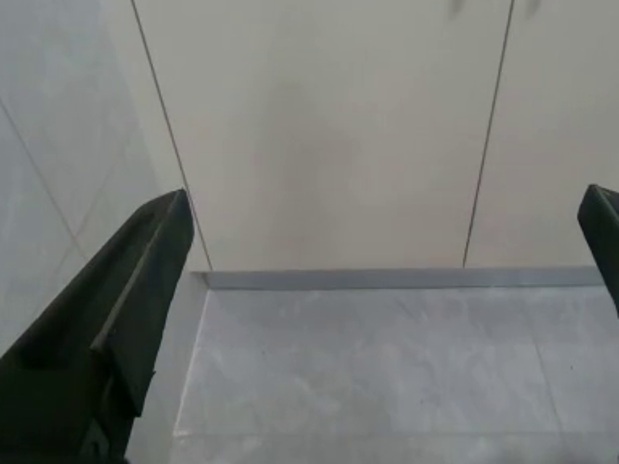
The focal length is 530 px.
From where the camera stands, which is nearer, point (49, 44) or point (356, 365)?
point (49, 44)

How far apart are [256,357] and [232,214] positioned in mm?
252

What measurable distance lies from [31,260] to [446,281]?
2.164ft

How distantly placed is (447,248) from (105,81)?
0.511 meters

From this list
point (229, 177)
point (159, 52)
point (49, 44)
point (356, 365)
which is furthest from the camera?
point (356, 365)

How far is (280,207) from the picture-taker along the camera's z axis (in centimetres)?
74.2

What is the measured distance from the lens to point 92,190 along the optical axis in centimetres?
58.1

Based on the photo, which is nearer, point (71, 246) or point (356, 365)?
point (71, 246)

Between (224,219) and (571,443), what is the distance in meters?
0.595

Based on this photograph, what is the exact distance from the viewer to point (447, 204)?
0.724 metres

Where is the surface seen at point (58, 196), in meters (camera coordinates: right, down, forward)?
(-0.246, -0.035, 0.531)

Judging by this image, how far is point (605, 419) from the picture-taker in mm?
740

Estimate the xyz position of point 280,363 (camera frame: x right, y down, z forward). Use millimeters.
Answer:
(-46, 212, 846)

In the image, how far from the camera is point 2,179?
46.1 centimetres

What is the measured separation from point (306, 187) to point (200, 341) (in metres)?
0.342

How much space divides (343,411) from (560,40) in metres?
0.579

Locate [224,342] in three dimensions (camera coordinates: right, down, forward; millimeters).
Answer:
(-140, 184, 879)

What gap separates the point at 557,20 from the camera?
53.9cm

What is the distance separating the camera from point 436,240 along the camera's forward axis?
30.41 inches

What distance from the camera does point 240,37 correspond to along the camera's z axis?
0.576m

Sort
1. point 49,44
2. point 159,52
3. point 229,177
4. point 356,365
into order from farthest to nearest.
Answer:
point 356,365 → point 229,177 → point 159,52 → point 49,44

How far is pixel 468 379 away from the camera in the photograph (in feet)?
2.635

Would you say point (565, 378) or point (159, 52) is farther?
point (565, 378)
